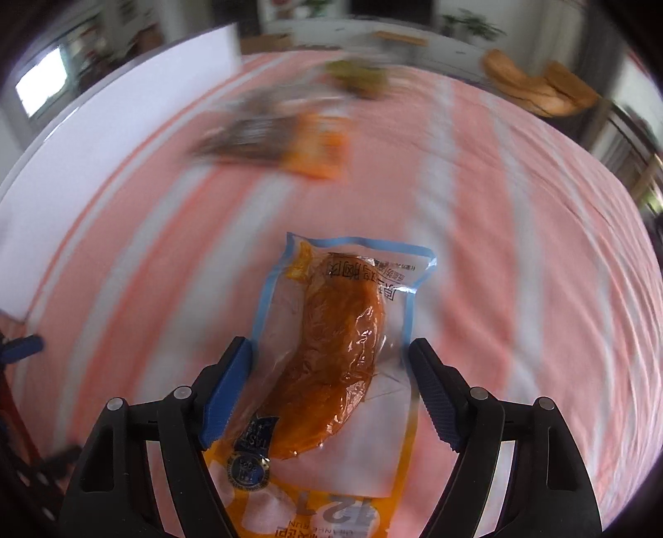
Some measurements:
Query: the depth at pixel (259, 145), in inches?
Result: 6.9 in.
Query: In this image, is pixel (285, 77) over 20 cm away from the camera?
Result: Yes.
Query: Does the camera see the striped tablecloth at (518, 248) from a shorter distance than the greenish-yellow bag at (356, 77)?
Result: Yes.
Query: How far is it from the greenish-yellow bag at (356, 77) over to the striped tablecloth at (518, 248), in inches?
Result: 9.0 in.
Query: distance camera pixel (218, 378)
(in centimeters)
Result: 7.6 cm.
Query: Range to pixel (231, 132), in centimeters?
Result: 19.3 cm.
